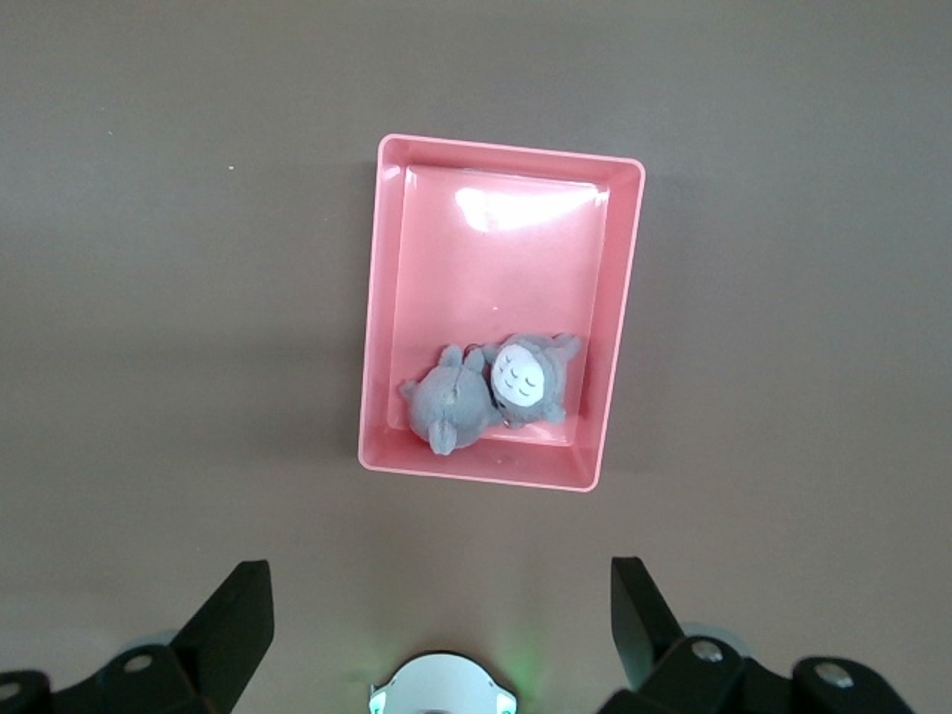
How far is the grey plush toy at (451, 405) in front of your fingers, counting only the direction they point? I'd say 0.429m.
